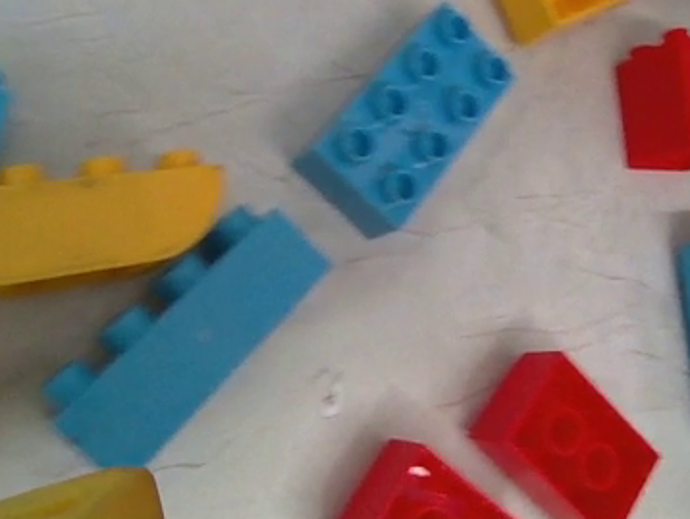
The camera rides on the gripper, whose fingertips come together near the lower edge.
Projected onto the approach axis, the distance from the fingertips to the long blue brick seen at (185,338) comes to 62 millimeters.
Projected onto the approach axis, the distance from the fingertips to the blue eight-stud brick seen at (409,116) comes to 129 millimeters.
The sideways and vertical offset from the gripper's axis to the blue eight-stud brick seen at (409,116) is 7 millimeters to the left and 8 millimeters up.
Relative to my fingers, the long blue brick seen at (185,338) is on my left.
